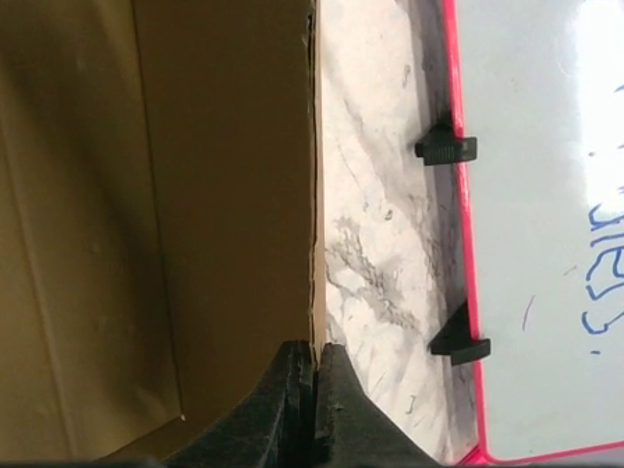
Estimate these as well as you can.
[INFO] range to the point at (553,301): 0.41 m
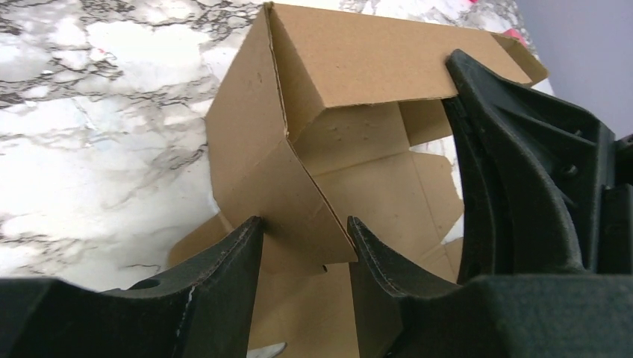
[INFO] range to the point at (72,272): 0.14 m
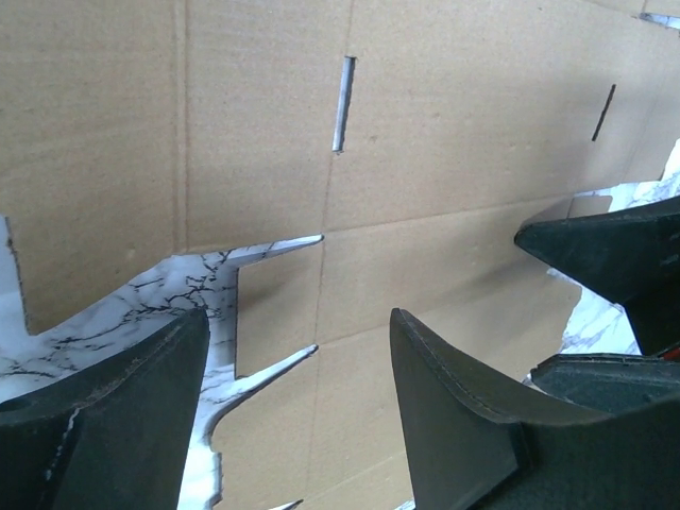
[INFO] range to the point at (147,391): 0.09 m
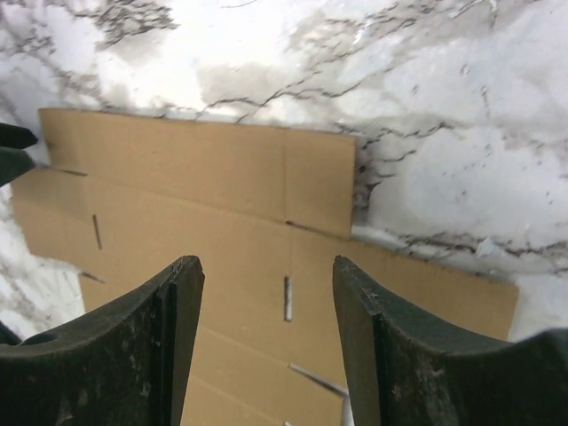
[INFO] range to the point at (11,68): 0.30 m
